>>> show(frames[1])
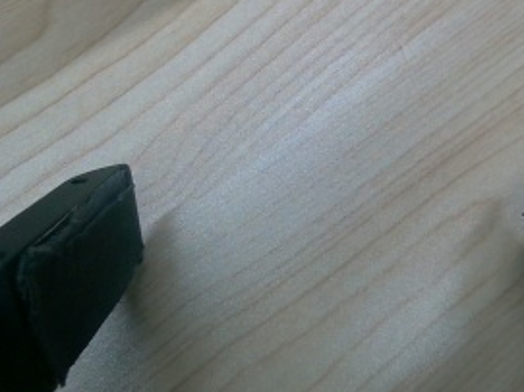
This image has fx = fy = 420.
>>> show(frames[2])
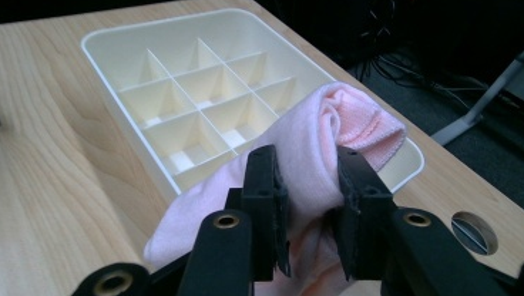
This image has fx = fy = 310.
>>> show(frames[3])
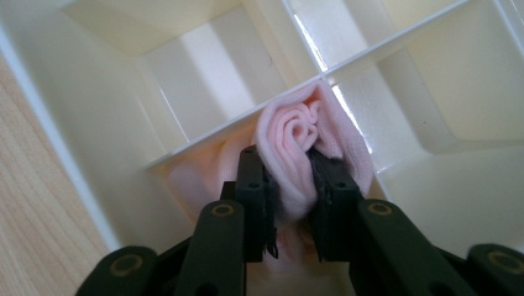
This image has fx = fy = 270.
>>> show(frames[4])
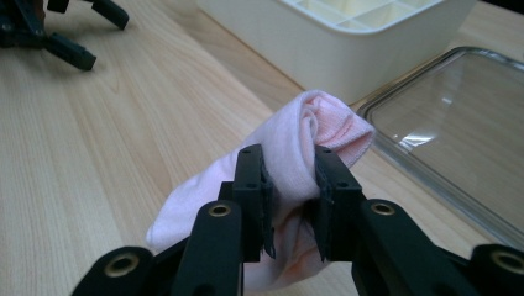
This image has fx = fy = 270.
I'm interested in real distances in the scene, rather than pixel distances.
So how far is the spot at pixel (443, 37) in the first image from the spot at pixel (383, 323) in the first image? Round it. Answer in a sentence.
The Euclidean distance from the spot at pixel (443, 37) in the first image to the spot at pixel (383, 323) in the first image measures 8 cm.
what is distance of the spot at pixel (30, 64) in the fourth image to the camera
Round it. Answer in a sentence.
The spot at pixel (30, 64) in the fourth image sits 30 cm from the camera.
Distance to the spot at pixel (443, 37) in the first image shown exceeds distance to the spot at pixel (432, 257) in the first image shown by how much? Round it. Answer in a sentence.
The difference in camera distance, the spot at pixel (443, 37) in the first image shown minus the spot at pixel (432, 257) in the first image shown, is 2 cm.
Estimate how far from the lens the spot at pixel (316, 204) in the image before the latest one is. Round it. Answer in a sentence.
Relative to the camera, the spot at pixel (316, 204) in the image before the latest one sits at a depth of 8 cm.
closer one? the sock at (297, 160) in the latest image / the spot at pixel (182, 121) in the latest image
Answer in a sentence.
Of the sock at (297, 160) in the latest image and the spot at pixel (182, 121) in the latest image, the one in front from the camera's view is the sock at (297, 160) in the latest image.
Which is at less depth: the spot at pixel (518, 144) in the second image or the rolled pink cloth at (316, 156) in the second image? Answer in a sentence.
Of the spot at pixel (518, 144) in the second image and the rolled pink cloth at (316, 156) in the second image, nearest the camera position is the rolled pink cloth at (316, 156) in the second image.
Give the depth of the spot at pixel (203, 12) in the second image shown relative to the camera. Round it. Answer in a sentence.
In camera coordinates, the spot at pixel (203, 12) in the second image shown has a depth of 53 cm.
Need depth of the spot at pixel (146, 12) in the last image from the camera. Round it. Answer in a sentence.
The camera sees the spot at pixel (146, 12) in the last image at a depth of 37 cm.
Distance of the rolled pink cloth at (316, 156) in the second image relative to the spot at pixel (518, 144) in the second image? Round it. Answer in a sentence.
From the spot at pixel (518, 144) in the second image to the rolled pink cloth at (316, 156) in the second image it is 180 cm.
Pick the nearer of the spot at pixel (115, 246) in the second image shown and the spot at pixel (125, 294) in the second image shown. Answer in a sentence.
Between the spot at pixel (115, 246) in the second image shown and the spot at pixel (125, 294) in the second image shown, the one closer to the camera is the spot at pixel (125, 294) in the second image shown.
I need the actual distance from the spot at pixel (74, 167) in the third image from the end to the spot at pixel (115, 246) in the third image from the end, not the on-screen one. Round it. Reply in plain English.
Straight-line distance, the spot at pixel (74, 167) in the third image from the end to the spot at pixel (115, 246) in the third image from the end: 9 cm.
